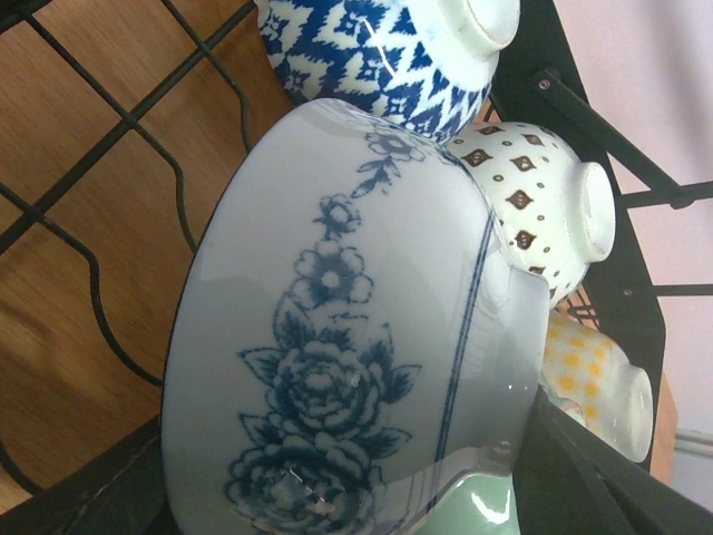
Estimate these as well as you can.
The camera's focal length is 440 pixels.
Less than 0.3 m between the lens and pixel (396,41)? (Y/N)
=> Y
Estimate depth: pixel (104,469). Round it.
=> I'd estimate 0.07 m.
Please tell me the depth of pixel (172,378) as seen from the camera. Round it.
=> Depth: 0.07 m.
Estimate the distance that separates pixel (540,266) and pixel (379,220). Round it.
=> They're about 0.16 m apart.
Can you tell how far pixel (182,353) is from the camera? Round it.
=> I'd say 0.07 m.
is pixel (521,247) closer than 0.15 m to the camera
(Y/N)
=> N
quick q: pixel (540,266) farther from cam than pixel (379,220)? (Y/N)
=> Y
